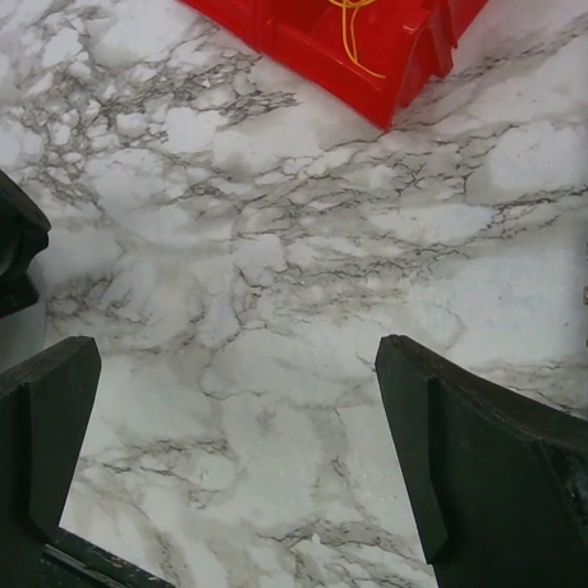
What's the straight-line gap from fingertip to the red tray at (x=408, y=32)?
The red tray sits 211 mm from the gripper's fingertips.

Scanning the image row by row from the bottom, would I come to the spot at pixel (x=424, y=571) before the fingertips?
Yes.

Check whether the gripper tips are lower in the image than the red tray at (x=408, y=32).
Yes.

